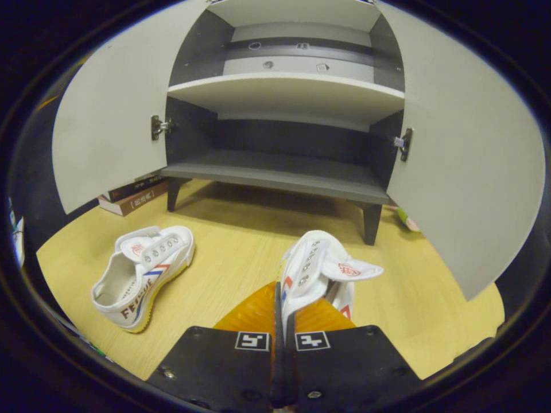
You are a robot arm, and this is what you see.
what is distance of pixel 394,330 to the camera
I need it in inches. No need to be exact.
6
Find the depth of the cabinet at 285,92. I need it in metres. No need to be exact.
0.30
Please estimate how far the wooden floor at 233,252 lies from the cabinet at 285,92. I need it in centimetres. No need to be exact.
36
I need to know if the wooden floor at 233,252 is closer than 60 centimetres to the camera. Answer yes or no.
Yes.
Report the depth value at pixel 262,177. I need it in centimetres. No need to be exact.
31
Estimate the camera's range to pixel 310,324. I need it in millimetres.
82
